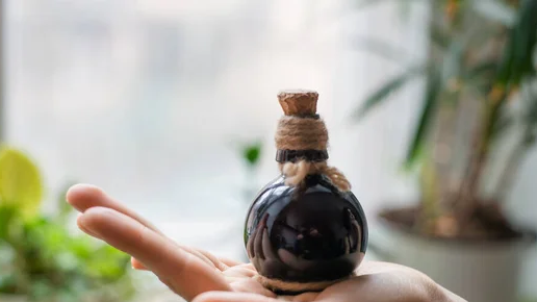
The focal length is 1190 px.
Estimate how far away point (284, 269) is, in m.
0.610
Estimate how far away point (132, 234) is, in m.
0.562
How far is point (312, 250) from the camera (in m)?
0.603
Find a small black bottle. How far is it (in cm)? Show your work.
Pixel: (305, 209)
Edge pixels: (301, 91), (307, 291)
Size in the image = √((307 − 301)² + (291 − 91)²) = 200 px
Actual size ≈ 10.3 cm
Depth = focal length × actual size ÷ size in the image = 1190 × 10.3 ÷ 200 = 61.3 cm
